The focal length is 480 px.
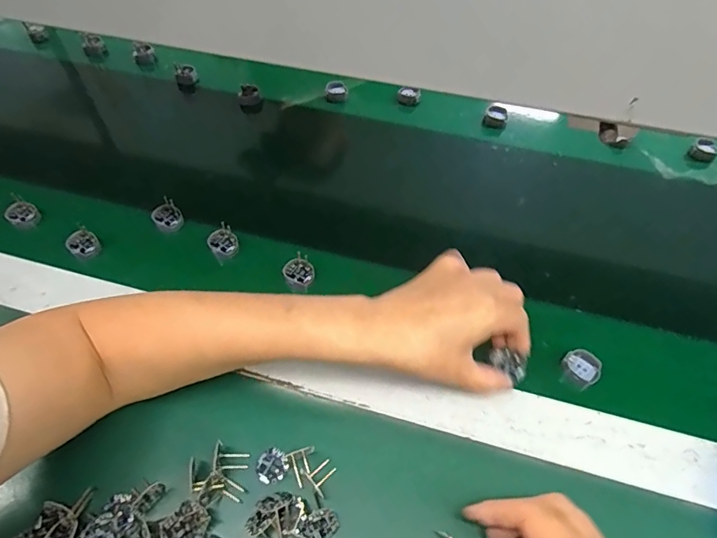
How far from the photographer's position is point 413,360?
320 mm

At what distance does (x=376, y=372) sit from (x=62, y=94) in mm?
946

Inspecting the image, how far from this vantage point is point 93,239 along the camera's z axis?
0.476 m

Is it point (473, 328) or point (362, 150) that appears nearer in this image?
point (473, 328)

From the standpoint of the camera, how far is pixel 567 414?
371mm

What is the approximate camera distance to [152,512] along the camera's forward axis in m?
0.332

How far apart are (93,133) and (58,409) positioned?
88.9cm

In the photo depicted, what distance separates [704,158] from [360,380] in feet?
1.579

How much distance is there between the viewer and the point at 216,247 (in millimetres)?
463

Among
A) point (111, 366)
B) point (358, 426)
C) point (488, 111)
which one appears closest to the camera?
point (111, 366)

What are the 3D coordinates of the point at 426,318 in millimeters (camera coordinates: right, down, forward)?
(47, 34, 327)

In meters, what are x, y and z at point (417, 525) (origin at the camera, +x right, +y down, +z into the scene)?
(0.044, 0.192, 0.359)

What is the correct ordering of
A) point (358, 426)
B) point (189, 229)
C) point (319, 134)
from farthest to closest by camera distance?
point (319, 134), point (189, 229), point (358, 426)

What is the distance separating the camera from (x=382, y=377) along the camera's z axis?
0.389 m

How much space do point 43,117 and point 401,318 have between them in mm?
1039

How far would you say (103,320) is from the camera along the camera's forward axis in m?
0.331

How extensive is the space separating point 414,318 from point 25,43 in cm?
78.2

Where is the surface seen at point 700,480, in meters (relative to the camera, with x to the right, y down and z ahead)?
(0.247, 0.152, 0.344)

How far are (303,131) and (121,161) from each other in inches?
16.53

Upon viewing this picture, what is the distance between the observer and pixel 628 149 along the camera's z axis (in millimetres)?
577

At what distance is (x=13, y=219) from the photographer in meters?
0.488

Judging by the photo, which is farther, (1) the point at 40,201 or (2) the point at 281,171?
(2) the point at 281,171

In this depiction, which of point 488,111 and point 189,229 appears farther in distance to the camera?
point 488,111
